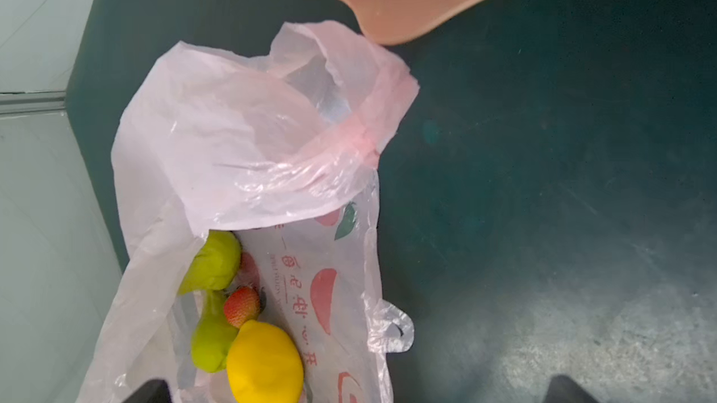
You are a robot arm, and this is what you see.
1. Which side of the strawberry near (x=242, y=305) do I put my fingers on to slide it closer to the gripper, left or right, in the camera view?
left
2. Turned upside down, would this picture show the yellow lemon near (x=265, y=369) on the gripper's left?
no
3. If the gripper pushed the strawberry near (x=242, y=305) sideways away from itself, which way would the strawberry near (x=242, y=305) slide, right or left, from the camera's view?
left
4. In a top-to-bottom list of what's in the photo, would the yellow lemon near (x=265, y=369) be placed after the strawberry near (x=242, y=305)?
yes
